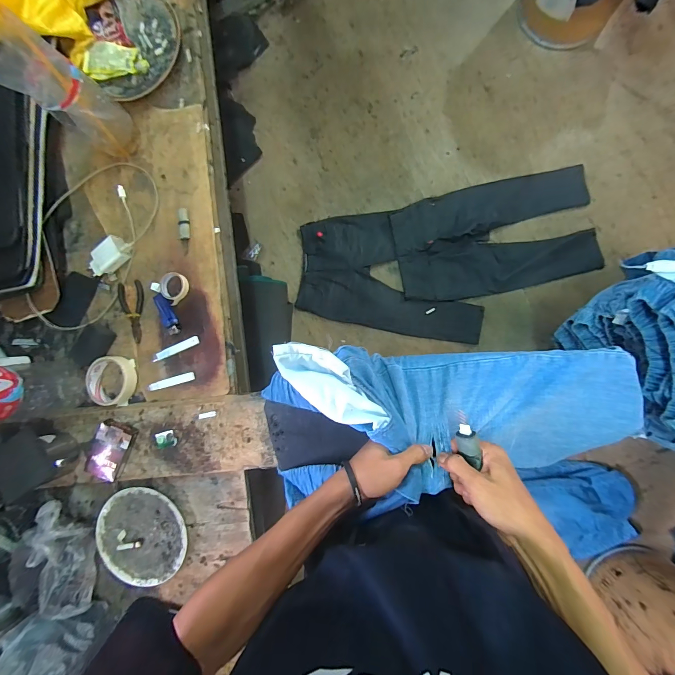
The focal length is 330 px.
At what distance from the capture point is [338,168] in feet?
4.548

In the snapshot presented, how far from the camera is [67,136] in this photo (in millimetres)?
644

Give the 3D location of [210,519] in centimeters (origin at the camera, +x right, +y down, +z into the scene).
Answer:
(-22.3, 32.0, 57.9)

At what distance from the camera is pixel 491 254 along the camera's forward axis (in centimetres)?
128.7

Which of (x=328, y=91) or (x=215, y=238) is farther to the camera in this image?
(x=328, y=91)

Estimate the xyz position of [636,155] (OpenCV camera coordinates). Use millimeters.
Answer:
(1093, -664, 1202)

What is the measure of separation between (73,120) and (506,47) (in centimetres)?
155.9

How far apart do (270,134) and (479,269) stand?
102.6 cm

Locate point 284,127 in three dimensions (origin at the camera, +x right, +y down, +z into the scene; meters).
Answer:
(-0.223, -0.889, 1.395)

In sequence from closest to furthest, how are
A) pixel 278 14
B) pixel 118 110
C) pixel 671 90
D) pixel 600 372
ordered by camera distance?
pixel 600 372 → pixel 118 110 → pixel 671 90 → pixel 278 14

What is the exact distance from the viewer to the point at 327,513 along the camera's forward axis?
0.391m

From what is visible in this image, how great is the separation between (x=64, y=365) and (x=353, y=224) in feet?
3.520

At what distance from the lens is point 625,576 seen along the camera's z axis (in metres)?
1.095

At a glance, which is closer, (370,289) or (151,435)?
(151,435)

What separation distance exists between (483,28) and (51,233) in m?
1.687

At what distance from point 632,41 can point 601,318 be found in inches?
46.14

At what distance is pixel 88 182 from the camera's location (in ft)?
2.120

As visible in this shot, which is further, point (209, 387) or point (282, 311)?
point (282, 311)

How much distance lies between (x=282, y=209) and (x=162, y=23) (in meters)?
0.772

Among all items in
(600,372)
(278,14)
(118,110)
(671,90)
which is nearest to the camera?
(600,372)

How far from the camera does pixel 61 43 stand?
25.34 inches

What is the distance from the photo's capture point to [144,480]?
602 mm

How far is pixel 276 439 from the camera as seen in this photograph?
54.4cm
